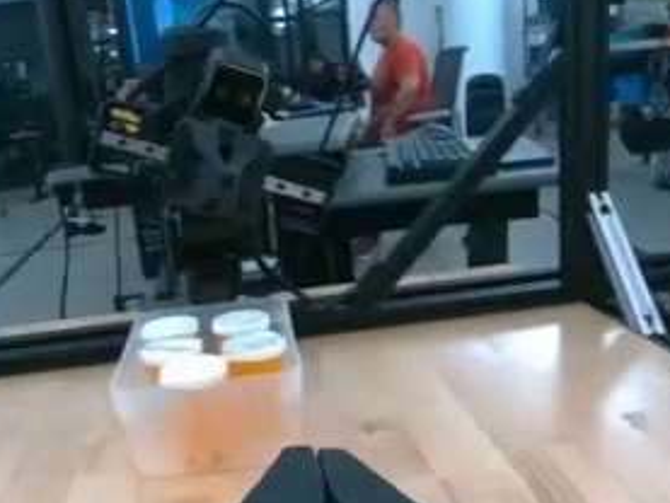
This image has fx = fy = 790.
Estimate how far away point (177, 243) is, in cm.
73.4
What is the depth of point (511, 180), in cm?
104.7
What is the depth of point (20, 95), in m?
5.19
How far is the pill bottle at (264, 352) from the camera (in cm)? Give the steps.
True span ≈ 4.2 cm
Endpoints: (226, 356), (286, 350)
Span in the image = √((286 − 226)² + (356 − 350)²) = 60 px
Depth = focal length × true span ÷ span in the image = 790 × 4.2 ÷ 60 = 55.3 cm
